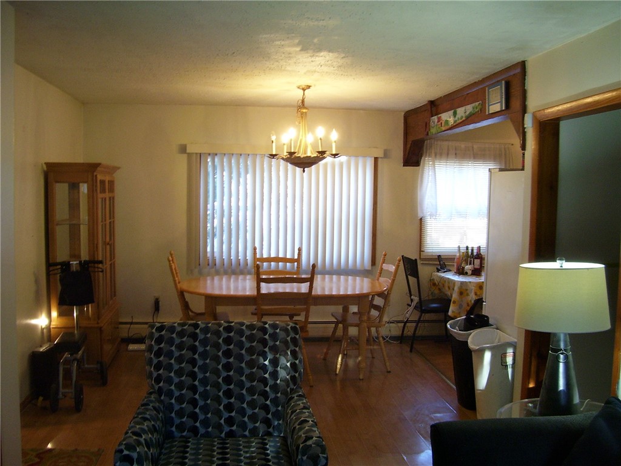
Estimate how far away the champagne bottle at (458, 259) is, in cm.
637.1
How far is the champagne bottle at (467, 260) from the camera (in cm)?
631.9
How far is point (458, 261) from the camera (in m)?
6.334
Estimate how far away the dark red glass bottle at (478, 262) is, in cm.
628.6
